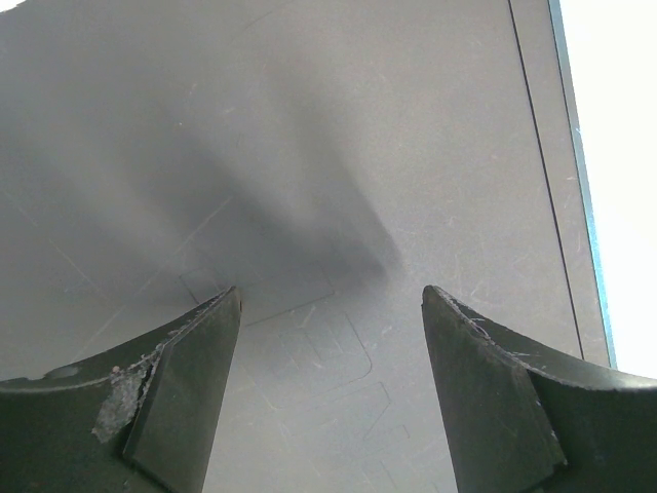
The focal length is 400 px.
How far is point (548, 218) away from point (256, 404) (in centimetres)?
15.5

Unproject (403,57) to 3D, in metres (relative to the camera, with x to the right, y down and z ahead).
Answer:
(0.026, -0.069, 0.142)

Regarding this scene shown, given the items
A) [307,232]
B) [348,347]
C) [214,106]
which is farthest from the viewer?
[348,347]

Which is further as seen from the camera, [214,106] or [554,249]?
[554,249]

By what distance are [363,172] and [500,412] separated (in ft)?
0.32

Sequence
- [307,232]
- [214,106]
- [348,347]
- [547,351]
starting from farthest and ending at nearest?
1. [348,347]
2. [307,232]
3. [214,106]
4. [547,351]

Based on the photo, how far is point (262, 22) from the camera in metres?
0.13

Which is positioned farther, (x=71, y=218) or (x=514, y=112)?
(x=514, y=112)

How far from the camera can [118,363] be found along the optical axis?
8.2 cm

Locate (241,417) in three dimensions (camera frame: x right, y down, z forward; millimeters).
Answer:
(-39, 73, 174)

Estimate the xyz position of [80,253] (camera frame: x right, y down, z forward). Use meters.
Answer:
(-0.086, 0.001, 0.135)

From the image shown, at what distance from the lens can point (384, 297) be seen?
6.80 inches

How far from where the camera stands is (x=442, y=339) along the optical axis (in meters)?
0.12

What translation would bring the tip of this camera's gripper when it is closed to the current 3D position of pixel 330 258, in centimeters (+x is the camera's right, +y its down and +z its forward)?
(0.1, -1.4, 1.1)

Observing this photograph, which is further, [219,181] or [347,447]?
[347,447]

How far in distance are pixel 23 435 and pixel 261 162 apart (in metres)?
0.11

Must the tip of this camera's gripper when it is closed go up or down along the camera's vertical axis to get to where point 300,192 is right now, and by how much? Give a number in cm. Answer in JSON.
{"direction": "up", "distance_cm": 3.9}

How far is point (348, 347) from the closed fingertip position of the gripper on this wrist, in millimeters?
38

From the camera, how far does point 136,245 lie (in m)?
0.14

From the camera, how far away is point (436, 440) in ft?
0.69

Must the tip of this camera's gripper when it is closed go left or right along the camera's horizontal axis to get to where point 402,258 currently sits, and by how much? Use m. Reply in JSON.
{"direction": "right", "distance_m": 0.032}

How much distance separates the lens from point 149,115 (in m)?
0.13

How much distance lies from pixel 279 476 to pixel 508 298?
138mm

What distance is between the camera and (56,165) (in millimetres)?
125

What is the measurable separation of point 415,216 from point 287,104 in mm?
66

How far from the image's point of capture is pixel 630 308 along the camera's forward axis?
0.711 ft

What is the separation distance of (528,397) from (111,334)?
0.458 feet
